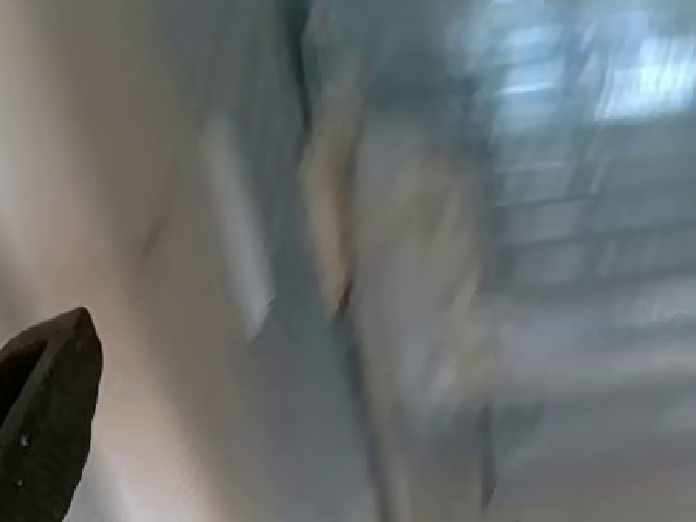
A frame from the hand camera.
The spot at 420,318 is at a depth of 9.5in.
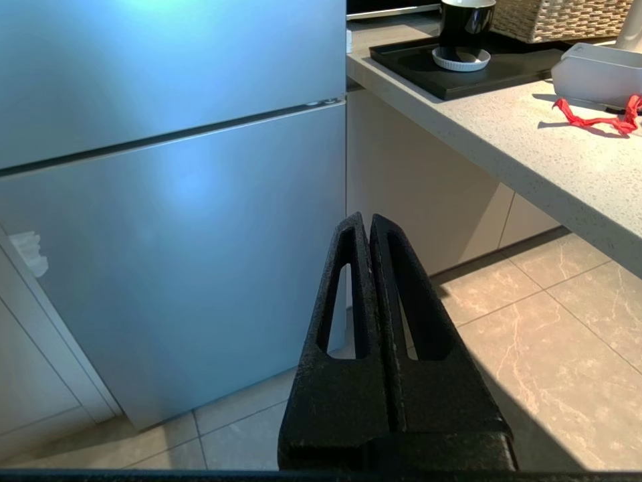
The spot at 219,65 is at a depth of 27.4in.
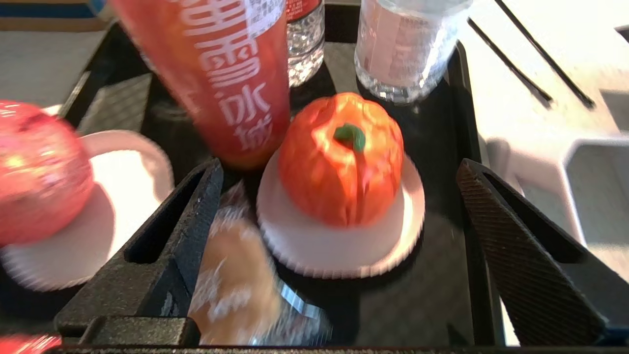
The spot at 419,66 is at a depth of 8.7in.
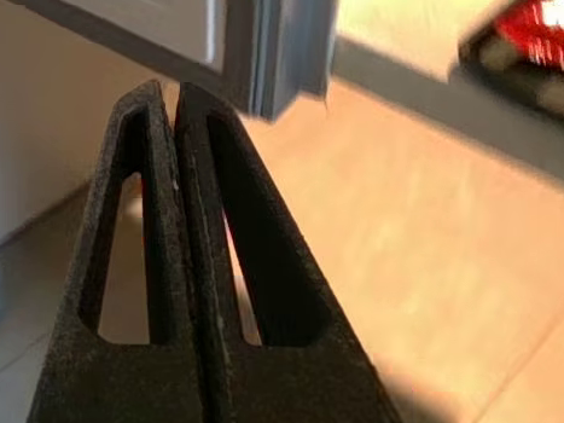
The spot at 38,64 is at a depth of 46.2in.
